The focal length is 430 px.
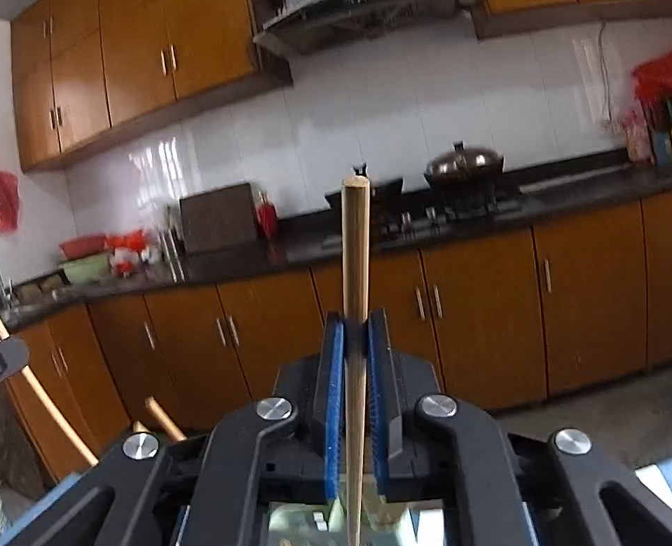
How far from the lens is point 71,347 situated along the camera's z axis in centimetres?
167.1

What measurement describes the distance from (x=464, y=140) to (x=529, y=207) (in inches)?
22.46

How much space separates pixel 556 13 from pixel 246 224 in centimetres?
168.0

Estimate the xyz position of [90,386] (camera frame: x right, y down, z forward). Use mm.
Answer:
(-1133, 560, 1737)

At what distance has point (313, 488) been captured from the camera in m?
0.07

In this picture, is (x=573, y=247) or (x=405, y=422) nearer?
(x=405, y=422)

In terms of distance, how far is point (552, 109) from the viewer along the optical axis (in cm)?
165.5

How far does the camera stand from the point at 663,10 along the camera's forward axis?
4.134 feet

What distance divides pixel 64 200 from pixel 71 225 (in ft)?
0.54

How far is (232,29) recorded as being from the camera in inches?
59.73

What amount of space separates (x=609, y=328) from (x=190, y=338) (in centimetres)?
159.7

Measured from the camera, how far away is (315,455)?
76mm

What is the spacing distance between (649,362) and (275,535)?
1590 mm

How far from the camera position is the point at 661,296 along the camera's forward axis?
1.24 meters

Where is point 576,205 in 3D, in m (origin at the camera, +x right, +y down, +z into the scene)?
(0.776, -0.198, 1.235)

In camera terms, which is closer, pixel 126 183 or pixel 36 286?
pixel 36 286

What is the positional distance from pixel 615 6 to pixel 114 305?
8.208ft

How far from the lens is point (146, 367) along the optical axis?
1.80 metres

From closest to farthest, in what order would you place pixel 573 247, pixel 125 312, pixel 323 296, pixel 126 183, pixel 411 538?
1. pixel 411 538
2. pixel 573 247
3. pixel 323 296
4. pixel 125 312
5. pixel 126 183

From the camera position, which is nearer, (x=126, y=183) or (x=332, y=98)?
(x=332, y=98)

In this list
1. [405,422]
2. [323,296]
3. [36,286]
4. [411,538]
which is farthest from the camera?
[36,286]

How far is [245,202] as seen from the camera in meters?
2.04

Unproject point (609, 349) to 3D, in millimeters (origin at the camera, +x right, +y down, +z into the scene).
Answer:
(980, 310, 1334)
